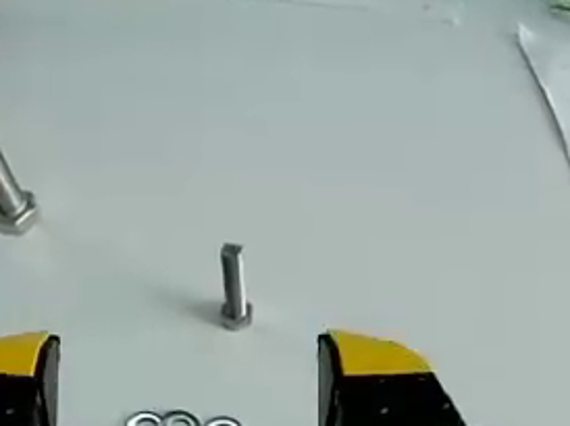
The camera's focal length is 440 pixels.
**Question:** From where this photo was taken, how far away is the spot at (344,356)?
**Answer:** 10.3 cm

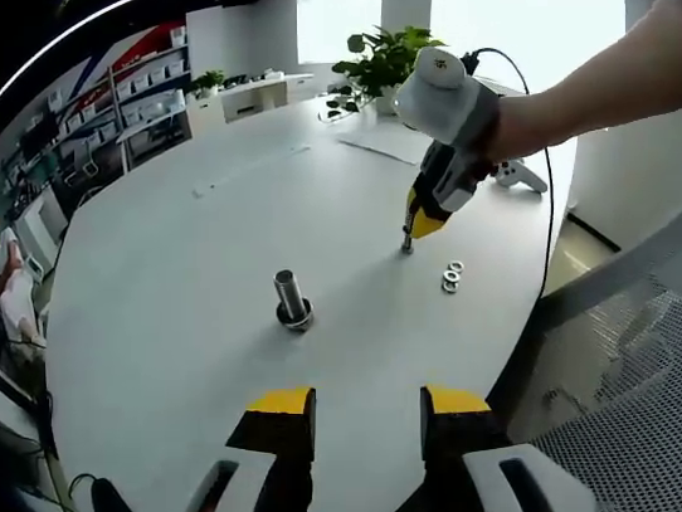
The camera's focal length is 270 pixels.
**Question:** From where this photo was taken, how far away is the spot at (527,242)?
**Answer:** 34.3 cm

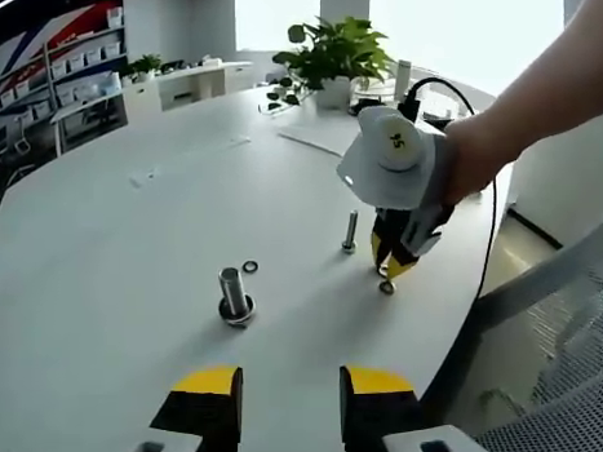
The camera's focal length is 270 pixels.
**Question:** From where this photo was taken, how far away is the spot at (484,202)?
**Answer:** 49.1 cm

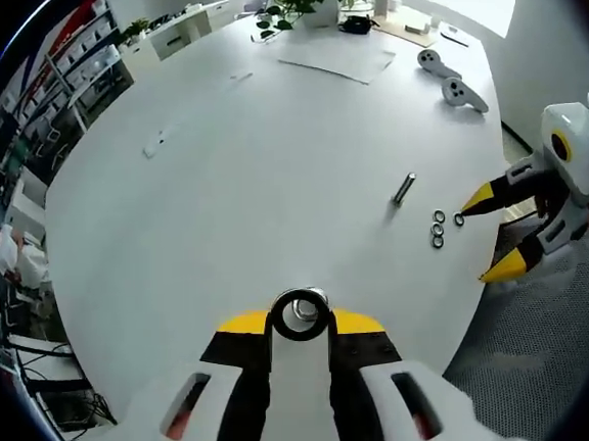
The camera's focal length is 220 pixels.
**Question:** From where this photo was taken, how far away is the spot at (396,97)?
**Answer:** 33.8 cm

